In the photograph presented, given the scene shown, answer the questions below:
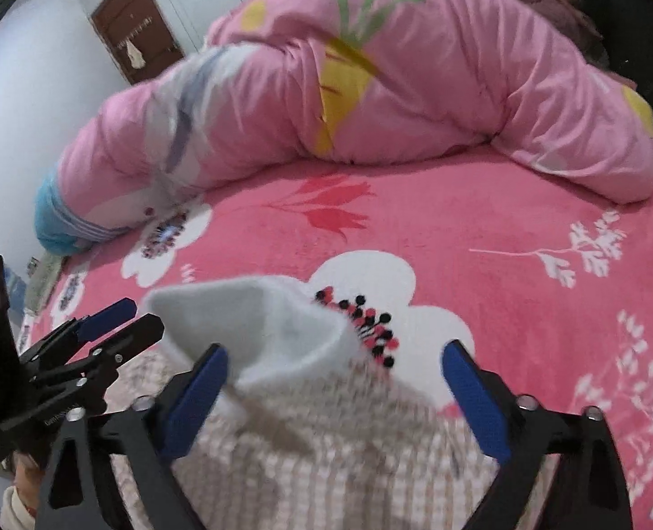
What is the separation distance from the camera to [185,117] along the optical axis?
348mm

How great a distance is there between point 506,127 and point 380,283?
28.6 cm

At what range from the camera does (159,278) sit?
398 mm

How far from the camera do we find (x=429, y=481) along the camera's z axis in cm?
12.8

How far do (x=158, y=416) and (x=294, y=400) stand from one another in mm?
95

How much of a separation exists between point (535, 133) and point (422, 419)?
0.344 metres

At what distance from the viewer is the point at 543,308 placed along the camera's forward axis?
0.193m

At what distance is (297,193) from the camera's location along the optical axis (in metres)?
0.387

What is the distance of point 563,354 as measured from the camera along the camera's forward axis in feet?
0.537

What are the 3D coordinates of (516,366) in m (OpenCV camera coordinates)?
(0.155, 0.083, 0.179)

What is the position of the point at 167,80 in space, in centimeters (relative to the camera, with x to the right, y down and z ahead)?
(-25.6, -29.8, 31.9)

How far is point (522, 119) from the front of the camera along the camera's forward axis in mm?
252

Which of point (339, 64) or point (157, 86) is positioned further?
point (157, 86)

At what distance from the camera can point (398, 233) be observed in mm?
297

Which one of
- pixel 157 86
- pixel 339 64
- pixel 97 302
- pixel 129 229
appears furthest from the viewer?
pixel 129 229

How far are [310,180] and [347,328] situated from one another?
302mm

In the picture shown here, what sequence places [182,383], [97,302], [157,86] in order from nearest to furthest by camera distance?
[182,383], [157,86], [97,302]

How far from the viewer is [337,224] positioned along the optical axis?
0.332 meters

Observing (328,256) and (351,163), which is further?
(351,163)

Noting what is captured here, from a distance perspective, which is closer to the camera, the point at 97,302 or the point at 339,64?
the point at 339,64

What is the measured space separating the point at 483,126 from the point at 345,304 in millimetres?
306

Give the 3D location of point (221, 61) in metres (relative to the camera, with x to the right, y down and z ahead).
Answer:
(-0.151, -0.292, 0.300)

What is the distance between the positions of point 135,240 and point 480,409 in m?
0.661
